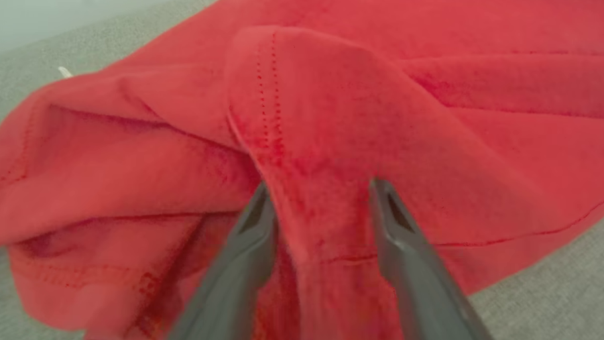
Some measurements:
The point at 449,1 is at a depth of 139 mm.
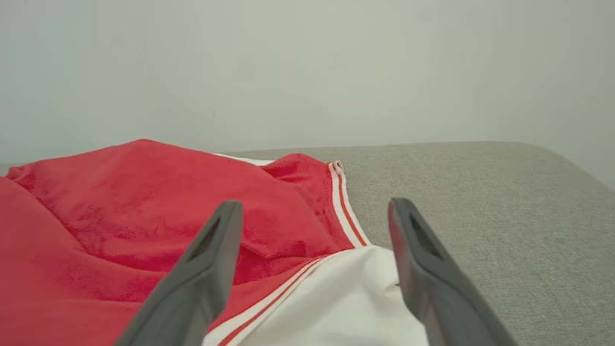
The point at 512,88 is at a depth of 635 mm.
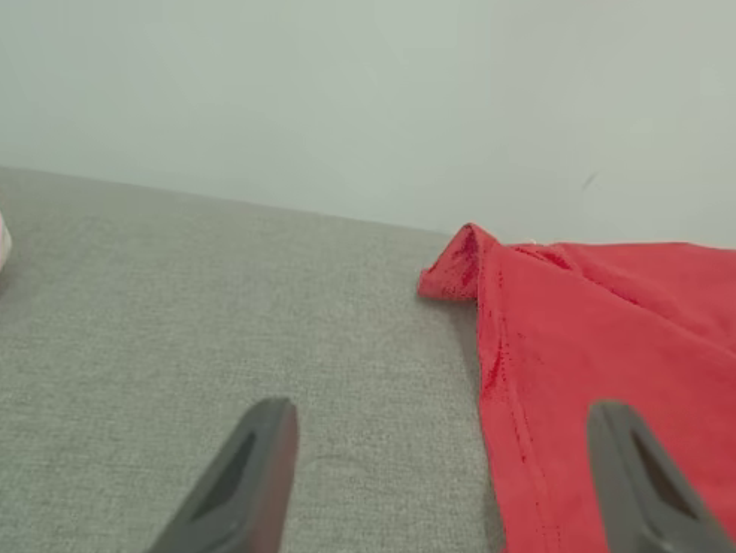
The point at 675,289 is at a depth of 358 mm.
